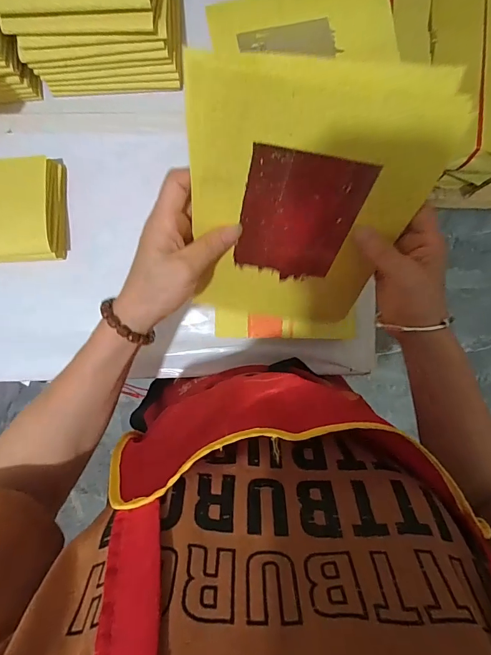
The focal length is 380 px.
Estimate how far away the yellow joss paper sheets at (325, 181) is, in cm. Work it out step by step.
Endpoints: (186, 122), (470, 122)
Physical size: about 22.0 cm
Apparent size = 470 - 186 = 284 px
Distance = focal length * physical size / apparent size = 380 * 22.0 / 284 = 29.4 cm
